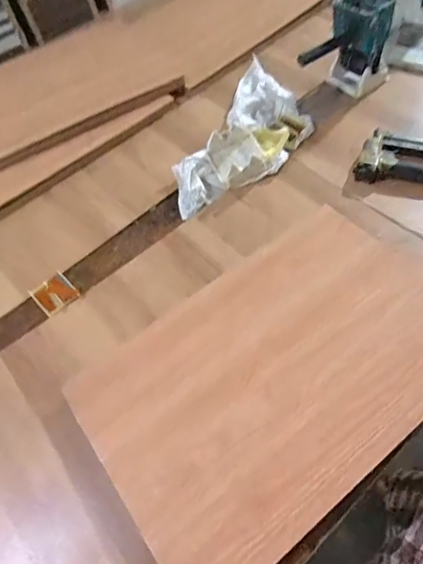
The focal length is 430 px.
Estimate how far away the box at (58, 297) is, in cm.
78.4
